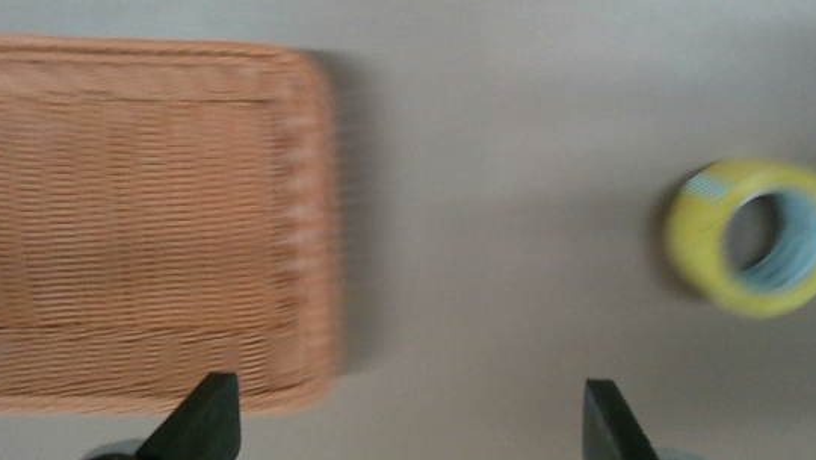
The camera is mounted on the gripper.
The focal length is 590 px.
camera range to the brown basket at (150, 226): 42 centimeters
left/right shift for the brown basket at (150, 226): left 20 centimeters
Cam-frame TCP up/down to face the brown basket at (150, 226): up
